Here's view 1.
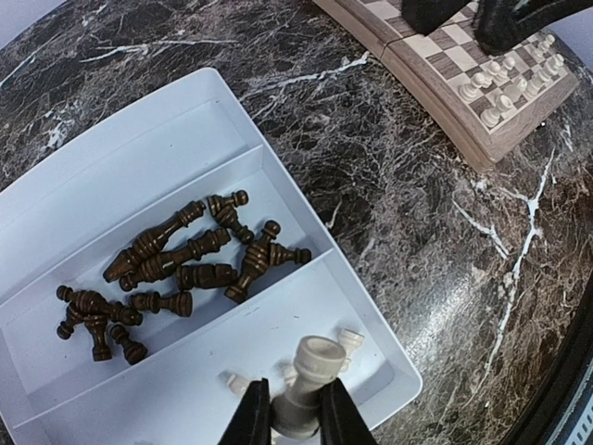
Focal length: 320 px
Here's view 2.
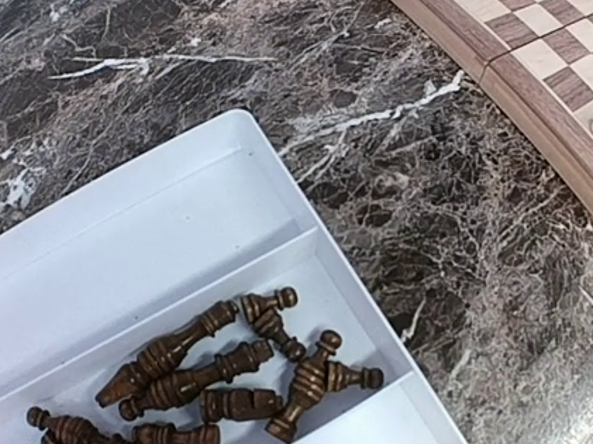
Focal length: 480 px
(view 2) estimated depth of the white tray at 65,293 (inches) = 9.8
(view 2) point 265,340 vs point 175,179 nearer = point 265,340
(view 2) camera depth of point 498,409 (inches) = 8.6
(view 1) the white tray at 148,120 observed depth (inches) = 8.9
